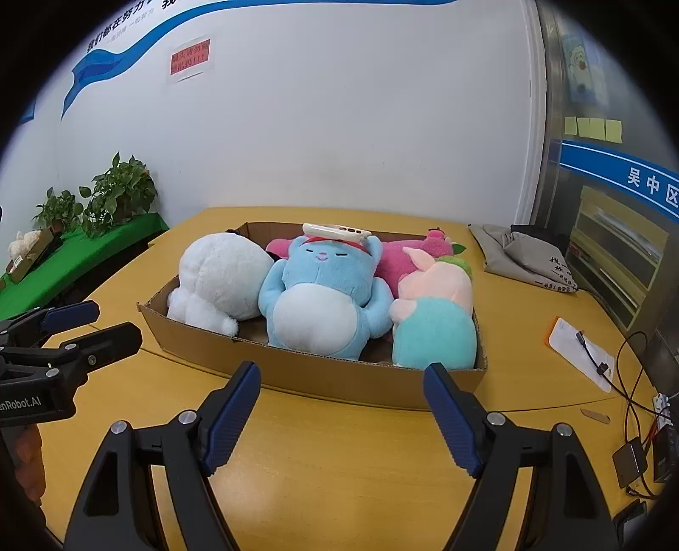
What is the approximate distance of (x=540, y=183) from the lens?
72.4cm

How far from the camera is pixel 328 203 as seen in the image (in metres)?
0.952

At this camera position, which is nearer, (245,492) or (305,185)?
(245,492)

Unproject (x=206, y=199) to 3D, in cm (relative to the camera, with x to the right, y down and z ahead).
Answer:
(-60.0, -42.4, 100.7)

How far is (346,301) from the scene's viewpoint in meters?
0.296

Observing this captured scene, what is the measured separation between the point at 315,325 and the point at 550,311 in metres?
0.519

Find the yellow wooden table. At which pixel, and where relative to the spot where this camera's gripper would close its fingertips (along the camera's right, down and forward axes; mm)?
(339, 466), offset (-2, 138, 94)

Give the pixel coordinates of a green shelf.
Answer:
(63,258)

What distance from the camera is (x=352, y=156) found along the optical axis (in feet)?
2.758

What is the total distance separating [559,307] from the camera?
0.458 meters

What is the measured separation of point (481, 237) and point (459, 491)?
0.706m

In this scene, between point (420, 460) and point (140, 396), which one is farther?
point (140, 396)

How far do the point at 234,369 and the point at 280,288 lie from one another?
12.5 cm

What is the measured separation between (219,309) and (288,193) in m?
0.747

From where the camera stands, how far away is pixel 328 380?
271 millimetres

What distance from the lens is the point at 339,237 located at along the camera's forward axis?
322 millimetres

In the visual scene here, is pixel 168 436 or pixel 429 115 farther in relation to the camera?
pixel 429 115

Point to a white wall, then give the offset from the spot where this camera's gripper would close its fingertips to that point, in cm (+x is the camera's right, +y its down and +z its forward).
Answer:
[361, 126], offset (7.0, -61.6, 64.4)

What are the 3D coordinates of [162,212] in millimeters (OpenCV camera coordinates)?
(-912, -415, 1067)

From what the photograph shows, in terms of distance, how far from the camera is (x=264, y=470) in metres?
0.214
